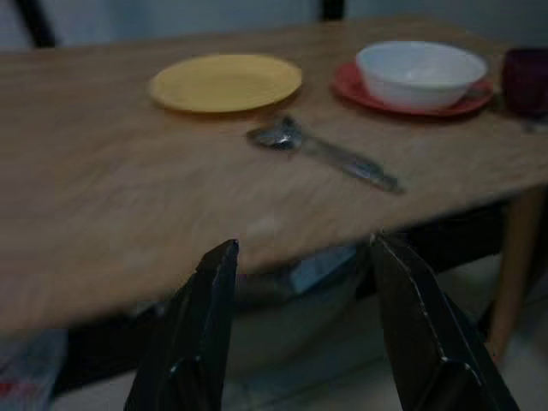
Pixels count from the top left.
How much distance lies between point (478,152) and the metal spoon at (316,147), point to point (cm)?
15.7 centimetres
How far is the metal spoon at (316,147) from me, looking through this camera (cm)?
35.9 centimetres
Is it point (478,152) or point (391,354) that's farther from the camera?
point (478,152)
